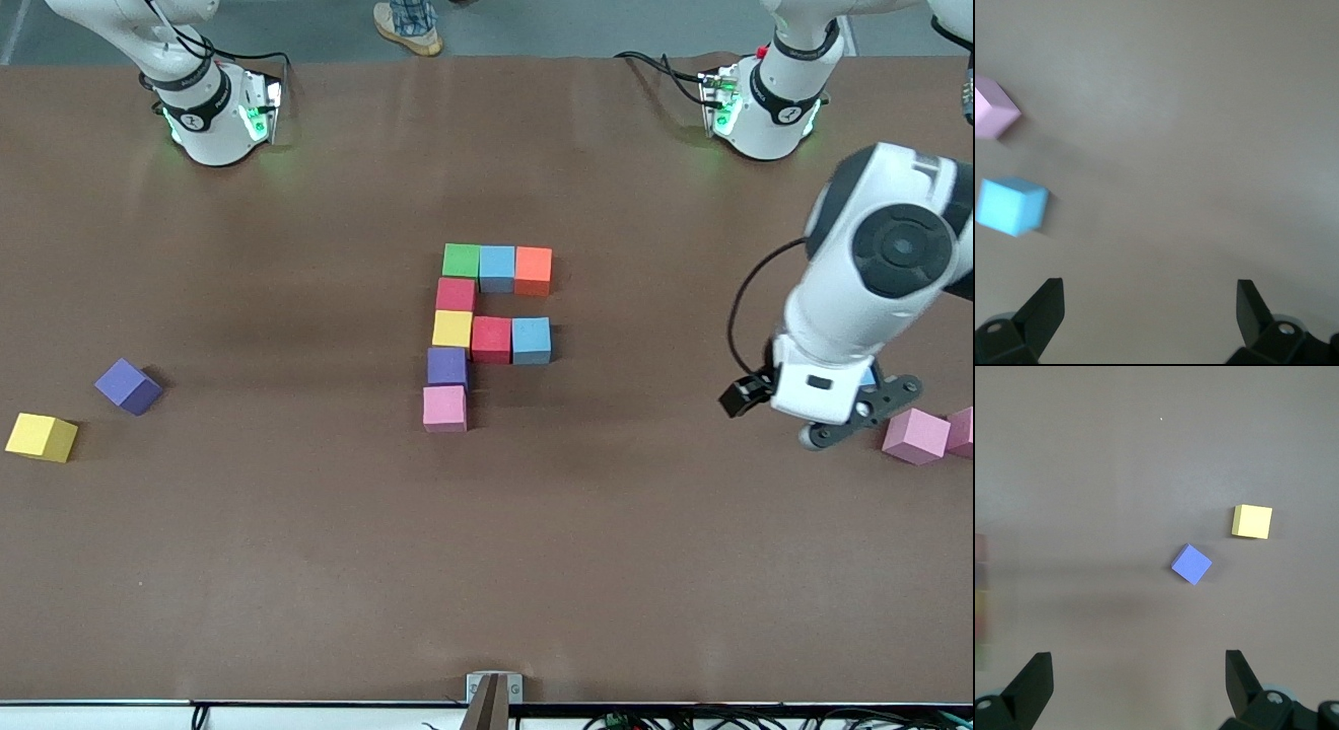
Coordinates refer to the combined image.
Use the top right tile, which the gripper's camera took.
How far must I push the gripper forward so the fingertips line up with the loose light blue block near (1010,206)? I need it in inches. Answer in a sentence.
The approach-axis offset between the TCP and the loose light blue block near (1010,206) is 8.9 inches.

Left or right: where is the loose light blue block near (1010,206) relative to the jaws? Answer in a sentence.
The lateral correction needed for the loose light blue block near (1010,206) is to the left.

